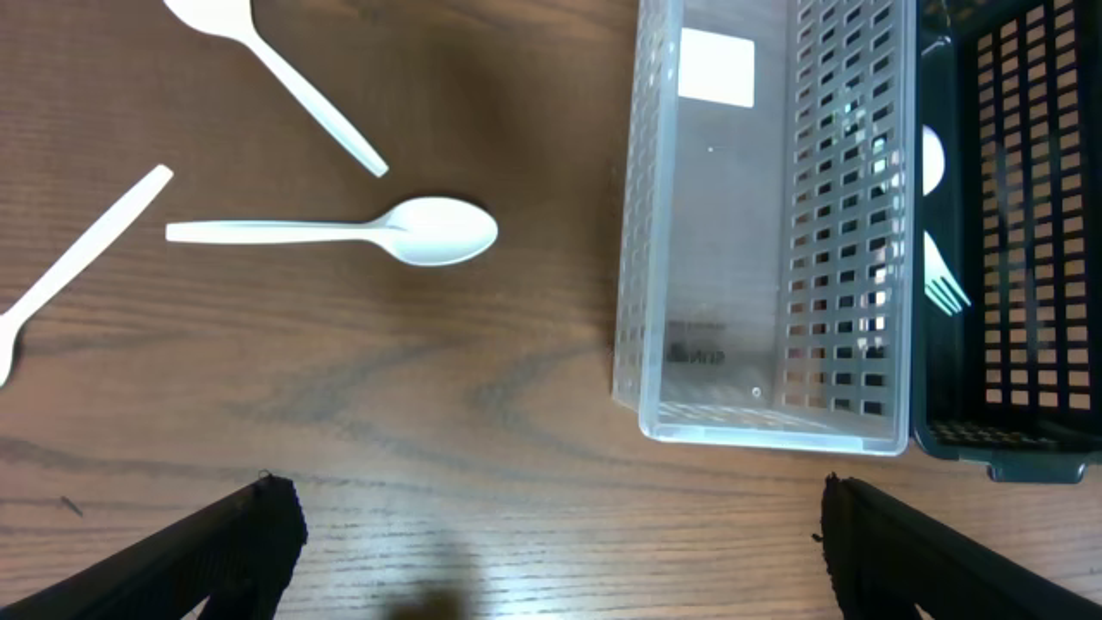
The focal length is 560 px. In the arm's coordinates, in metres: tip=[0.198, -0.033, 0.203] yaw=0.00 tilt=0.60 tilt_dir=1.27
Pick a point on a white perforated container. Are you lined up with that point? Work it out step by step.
White perforated container: pixel (763, 326)
Spot straight below the gripper: (472, 416)
Error right in the image ≈ 0.175 m
Error up in the image ≈ 0.054 m
Image right, in the arm's axes = (cos(yaw), sin(yaw)) = (cos(0.00), sin(0.00)) = (1.000, 0.000)
Image up, in the arm's axes = (-sin(yaw), cos(yaw)) = (0.000, 1.000)
Move = error right * image right + error up * image up = 0.175 * (1.000, 0.000) + 0.054 * (0.000, 1.000) = (0.175, 0.054) m
Target = tip + move = (0.198, -0.033) + (0.175, 0.054) = (0.373, 0.021) m
Length of the move = sqrt(0.175^2 + 0.054^2) = 0.183 m
Lined up (within 0.02 m)? 0.183 >= 0.02, so no
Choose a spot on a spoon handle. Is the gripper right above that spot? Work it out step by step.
Spoon handle: pixel (328, 114)
Spot straight below the gripper: (472, 416)
Error right in the image ≈ -0.082 m
Error up in the image ≈ 0.161 m
Image right, in the arm's axes = (cos(yaw), sin(yaw)) = (cos(0.00), sin(0.00)) = (1.000, 0.000)
Image up, in the arm's axes = (-sin(yaw), cos(yaw)) = (0.000, 1.000)
Move = error right * image right + error up * image up = -0.082 * (1.000, 0.000) + 0.161 * (0.000, 1.000) = (-0.082, 0.161) m
Target = tip + move = (0.198, -0.033) + (-0.082, 0.161) = (0.116, 0.128) m
Length of the move = sqrt((-0.082)^2 + 0.161^2) = 0.181 m
Lined up (within 0.02 m)? 0.181 >= 0.02, so no
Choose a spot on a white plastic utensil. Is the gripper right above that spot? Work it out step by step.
White plastic utensil: pixel (128, 207)
Spot straight below the gripper: (472, 416)
Error right in the image ≈ -0.176 m
Error up in the image ≈ 0.104 m
Image right, in the arm's axes = (cos(yaw), sin(yaw)) = (cos(0.00), sin(0.00)) = (1.000, 0.000)
Image up, in the arm's axes = (-sin(yaw), cos(yaw)) = (0.000, 1.000)
Move = error right * image right + error up * image up = -0.176 * (1.000, 0.000) + 0.104 * (0.000, 1.000) = (-0.176, 0.104) m
Target = tip + move = (0.198, -0.033) + (-0.176, 0.104) = (0.022, 0.071) m
Length of the move = sqrt((-0.176)^2 + 0.104^2) = 0.204 m
Lined up (within 0.02 m)? 0.204 >= 0.02, so no
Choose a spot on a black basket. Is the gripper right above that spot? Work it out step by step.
Black basket: pixel (1008, 359)
Spot straight below the gripper: (472, 416)
Error right in the image ≈ 0.317 m
Error up in the image ≈ 0.035 m
Image right, in the arm's axes = (cos(yaw), sin(yaw)) = (cos(0.00), sin(0.00)) = (1.000, 0.000)
Image up, in the arm's axes = (-sin(yaw), cos(yaw)) = (0.000, 1.000)
Move = error right * image right + error up * image up = 0.317 * (1.000, 0.000) + 0.035 * (0.000, 1.000) = (0.317, 0.035) m
Target = tip + move = (0.198, -0.033) + (0.317, 0.035) = (0.515, 0.002) m
Length of the move = sqrt(0.317^2 + 0.035^2) = 0.319 m
Lined up (within 0.02 m)? 0.319 >= 0.02, so no
